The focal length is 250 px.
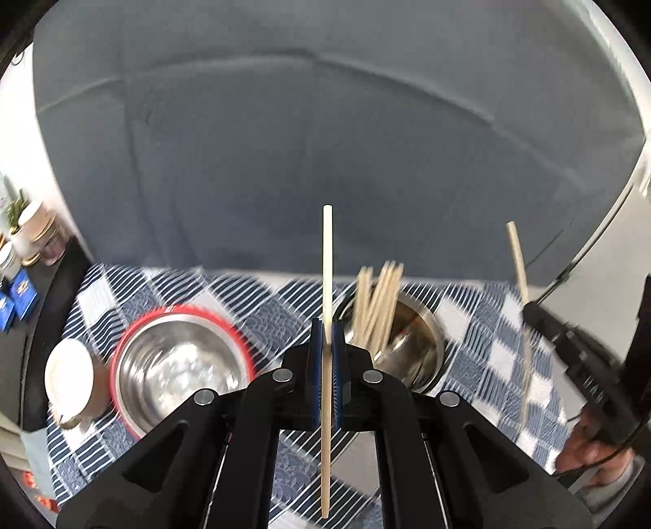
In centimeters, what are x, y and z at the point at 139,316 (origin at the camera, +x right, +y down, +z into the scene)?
(-27.8, 7.8, 29.6)

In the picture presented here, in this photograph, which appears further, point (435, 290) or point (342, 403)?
point (435, 290)

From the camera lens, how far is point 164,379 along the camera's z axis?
24.3 cm

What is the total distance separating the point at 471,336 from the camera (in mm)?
402

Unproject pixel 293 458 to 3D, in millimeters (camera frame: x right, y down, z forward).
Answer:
(-38, 233, 234)

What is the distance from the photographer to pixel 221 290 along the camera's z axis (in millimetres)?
361

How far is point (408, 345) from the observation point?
231 millimetres

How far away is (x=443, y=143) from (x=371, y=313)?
20.2cm

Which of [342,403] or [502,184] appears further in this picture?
[502,184]

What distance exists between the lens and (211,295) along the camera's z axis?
351 mm

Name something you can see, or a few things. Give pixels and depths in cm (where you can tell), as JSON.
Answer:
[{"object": "grey sofa", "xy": [325, 143], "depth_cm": 23.2}, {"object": "white-lidded jar", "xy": [69, 379]}, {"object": "blue checked cloth", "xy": [488, 317], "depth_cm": 43.7}]

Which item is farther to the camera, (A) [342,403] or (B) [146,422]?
(B) [146,422]

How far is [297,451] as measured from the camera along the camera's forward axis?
0.791ft

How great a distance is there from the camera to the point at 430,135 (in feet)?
0.744

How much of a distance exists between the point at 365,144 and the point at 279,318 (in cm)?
25.9

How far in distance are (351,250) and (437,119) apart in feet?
0.716

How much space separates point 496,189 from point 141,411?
54.3 cm

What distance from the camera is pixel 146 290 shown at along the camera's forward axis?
1.064ft
